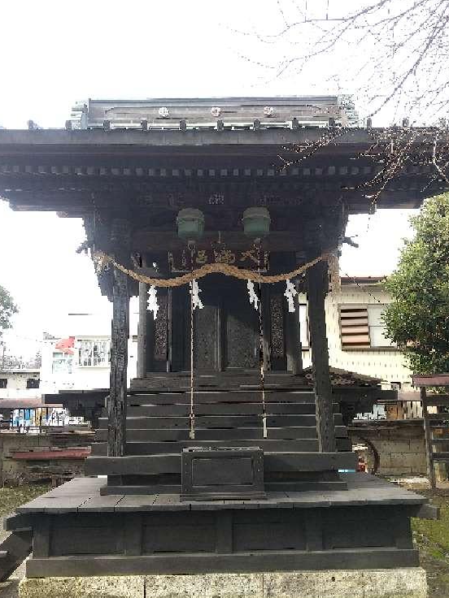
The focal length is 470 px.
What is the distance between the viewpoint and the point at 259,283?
9395 mm

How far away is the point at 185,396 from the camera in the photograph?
26.5 ft

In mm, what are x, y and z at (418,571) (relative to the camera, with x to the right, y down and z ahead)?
(2448, 3441, 6031)

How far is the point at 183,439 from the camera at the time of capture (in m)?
7.46

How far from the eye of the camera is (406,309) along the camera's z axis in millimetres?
17119

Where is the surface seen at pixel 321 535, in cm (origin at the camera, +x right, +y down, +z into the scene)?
(126, 307, 621)

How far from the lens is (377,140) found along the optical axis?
638cm

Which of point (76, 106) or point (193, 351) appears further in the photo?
point (76, 106)

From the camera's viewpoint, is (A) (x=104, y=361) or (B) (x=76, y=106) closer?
(B) (x=76, y=106)

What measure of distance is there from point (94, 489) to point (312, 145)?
635cm

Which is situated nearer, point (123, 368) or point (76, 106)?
point (123, 368)

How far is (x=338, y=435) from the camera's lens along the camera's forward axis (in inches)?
291

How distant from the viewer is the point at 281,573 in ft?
19.7

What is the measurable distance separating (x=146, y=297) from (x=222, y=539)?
5.12m

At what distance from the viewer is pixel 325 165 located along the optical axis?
23.8 feet

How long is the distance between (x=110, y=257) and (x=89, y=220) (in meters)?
1.55

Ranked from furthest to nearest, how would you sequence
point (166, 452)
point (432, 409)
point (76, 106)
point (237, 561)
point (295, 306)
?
point (432, 409)
point (76, 106)
point (295, 306)
point (166, 452)
point (237, 561)

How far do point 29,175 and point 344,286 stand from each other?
19.8 metres

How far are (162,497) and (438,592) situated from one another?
3795 mm

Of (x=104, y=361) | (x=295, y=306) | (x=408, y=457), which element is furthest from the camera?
(x=104, y=361)

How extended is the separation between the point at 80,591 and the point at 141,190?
5673 mm

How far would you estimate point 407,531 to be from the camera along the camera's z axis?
20.5 ft

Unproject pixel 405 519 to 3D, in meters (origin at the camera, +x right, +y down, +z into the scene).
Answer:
(2.37, 2.89, 6.25)
